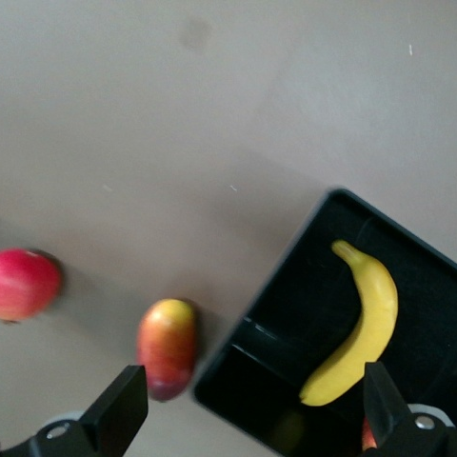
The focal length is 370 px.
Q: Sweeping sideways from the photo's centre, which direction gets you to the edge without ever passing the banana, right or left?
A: Left
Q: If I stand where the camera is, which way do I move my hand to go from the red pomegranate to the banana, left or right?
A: Right
